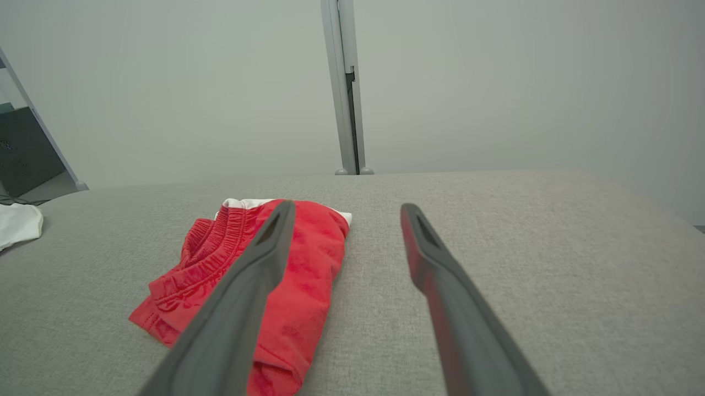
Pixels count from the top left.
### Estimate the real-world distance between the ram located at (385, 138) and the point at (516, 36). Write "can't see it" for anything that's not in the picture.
can't see it

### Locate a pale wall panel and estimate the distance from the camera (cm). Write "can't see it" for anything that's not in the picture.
(495, 82), 58.4 centimetres

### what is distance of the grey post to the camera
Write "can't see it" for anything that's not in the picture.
Estimated at 63.8 centimetres.

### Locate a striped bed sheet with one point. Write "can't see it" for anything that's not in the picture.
can't see it

